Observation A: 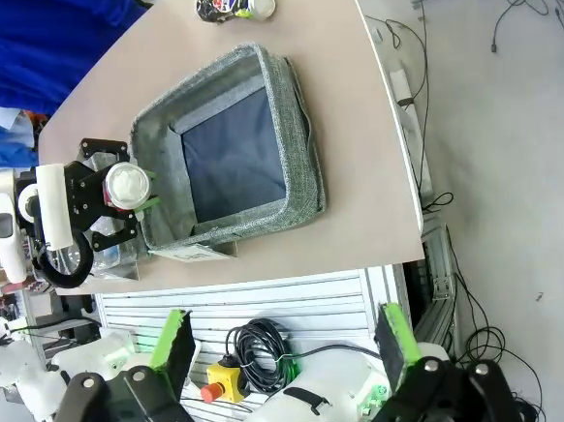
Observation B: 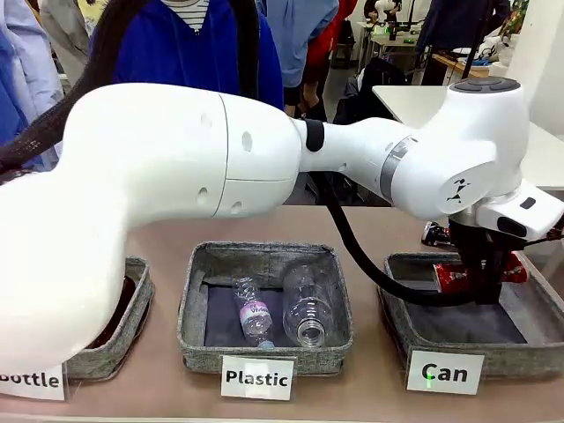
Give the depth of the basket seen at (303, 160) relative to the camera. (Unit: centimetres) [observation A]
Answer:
40.0
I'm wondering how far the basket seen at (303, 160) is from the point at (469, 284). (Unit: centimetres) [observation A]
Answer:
97.6
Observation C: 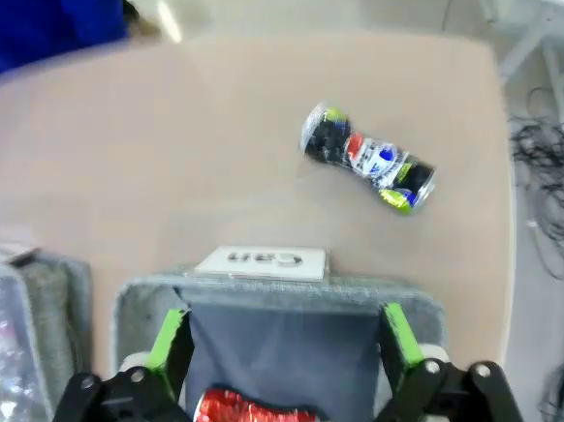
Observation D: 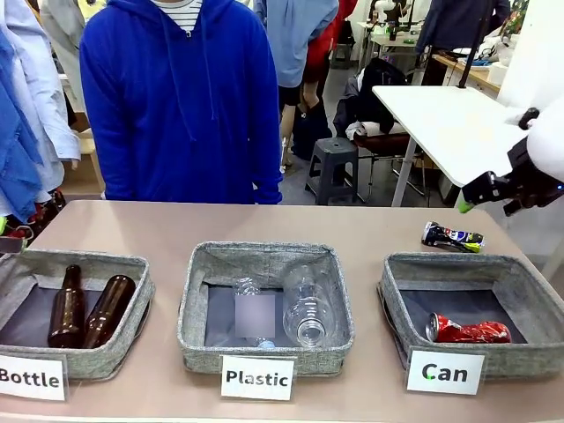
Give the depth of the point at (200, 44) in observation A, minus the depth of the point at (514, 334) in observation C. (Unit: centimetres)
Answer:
-44.8
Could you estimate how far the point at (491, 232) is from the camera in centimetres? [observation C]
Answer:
32.6
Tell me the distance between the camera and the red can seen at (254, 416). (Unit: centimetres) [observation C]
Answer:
30.7
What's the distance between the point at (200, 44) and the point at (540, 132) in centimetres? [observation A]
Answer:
106.0
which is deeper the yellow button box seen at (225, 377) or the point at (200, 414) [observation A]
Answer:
point at (200, 414)
